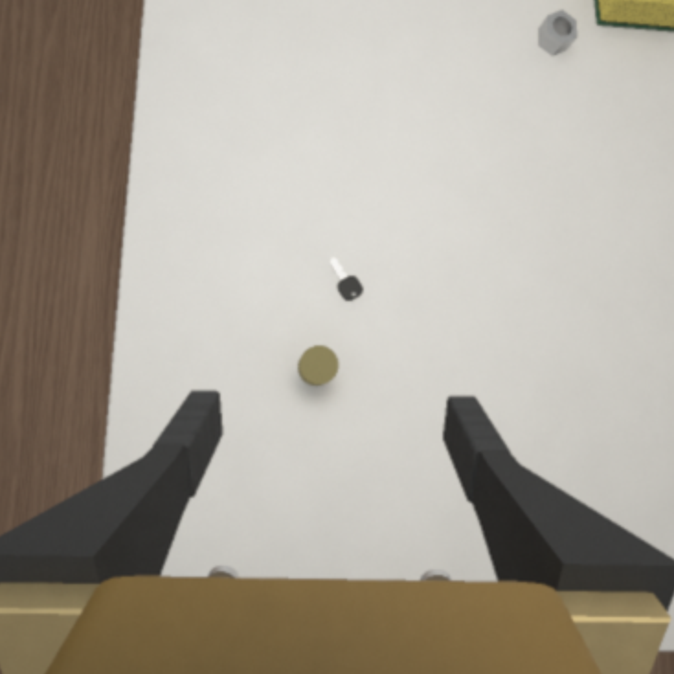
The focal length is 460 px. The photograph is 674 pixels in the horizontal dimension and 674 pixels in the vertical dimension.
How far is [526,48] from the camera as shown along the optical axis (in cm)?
48.5

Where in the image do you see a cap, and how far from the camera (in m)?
(318,366), 0.373 m

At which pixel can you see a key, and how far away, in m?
(346,283), 0.416 m

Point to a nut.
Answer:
(557, 32)

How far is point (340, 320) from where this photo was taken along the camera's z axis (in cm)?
41.3

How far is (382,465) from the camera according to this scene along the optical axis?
0.40 m

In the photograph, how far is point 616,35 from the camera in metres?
0.50

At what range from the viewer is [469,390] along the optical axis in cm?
42.0

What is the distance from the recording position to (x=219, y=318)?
0.40 m

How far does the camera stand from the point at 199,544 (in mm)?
367

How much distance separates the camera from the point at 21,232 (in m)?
1.17
